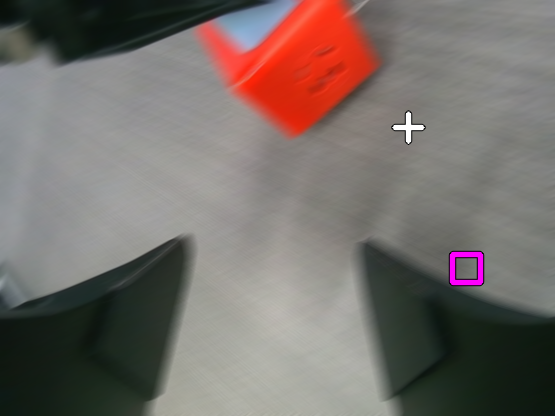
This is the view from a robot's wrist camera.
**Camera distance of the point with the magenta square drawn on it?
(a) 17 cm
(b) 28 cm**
(a) 17 cm

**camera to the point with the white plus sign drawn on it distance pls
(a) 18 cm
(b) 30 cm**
(a) 18 cm

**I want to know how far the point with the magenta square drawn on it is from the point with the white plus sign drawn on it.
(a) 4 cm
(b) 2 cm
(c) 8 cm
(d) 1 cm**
(c) 8 cm

